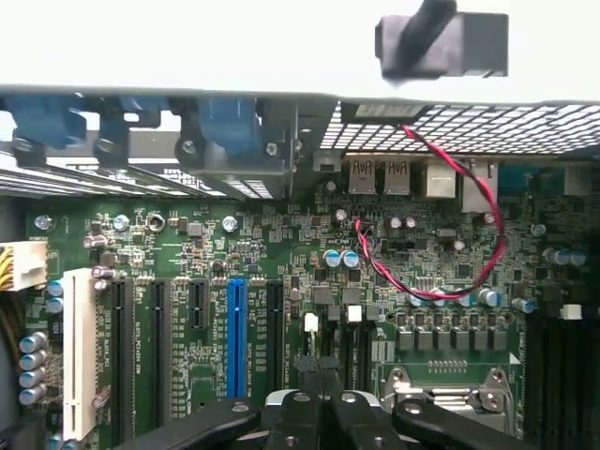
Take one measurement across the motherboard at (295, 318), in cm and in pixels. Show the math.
Real size ≈ 27.4 cm
Edge pixels: (27, 325), (529, 312)
Size in pixels = sqrt((529 - 27)^2 + (325 - 312)^2) = 502 px
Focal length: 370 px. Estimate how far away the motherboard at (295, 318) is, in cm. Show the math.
Distance from the camera = focal length * real size / size in pixels = 370 * 27.4 / 502 = 20.2 cm
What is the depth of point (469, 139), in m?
0.141
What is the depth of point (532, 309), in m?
0.198
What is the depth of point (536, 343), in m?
0.203
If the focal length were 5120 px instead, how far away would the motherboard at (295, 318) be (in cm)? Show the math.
Distance from the camera = focal length * real size / size in pixels = 5120 * 27.4 / 502 = 279.5 cm
